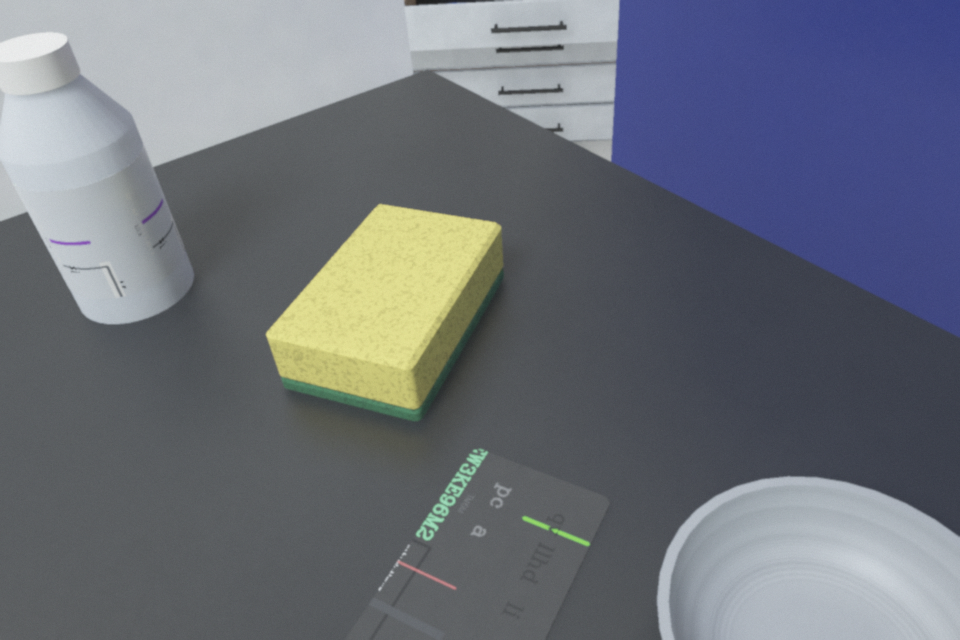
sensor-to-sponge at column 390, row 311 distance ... 0.30 meters
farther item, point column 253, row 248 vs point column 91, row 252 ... point column 253, row 248
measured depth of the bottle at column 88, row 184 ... 0.31 meters
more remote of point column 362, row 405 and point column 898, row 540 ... point column 362, row 405
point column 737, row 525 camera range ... 0.23 meters
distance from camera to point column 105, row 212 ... 0.32 meters
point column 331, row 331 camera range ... 0.29 meters
